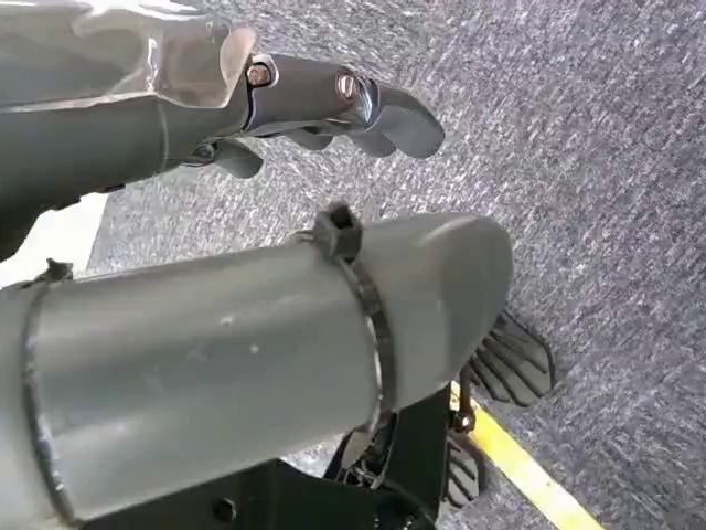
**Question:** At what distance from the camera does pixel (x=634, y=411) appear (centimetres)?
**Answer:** Looks like 52.5 cm.

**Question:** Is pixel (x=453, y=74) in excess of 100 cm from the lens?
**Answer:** nope

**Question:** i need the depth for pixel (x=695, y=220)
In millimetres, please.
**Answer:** The depth is 483 mm.

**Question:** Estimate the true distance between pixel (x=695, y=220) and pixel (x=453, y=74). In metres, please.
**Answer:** Approximately 0.315 m.

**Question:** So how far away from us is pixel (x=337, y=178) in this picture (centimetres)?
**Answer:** The depth is 73.1 cm.

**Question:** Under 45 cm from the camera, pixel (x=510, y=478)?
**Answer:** nope

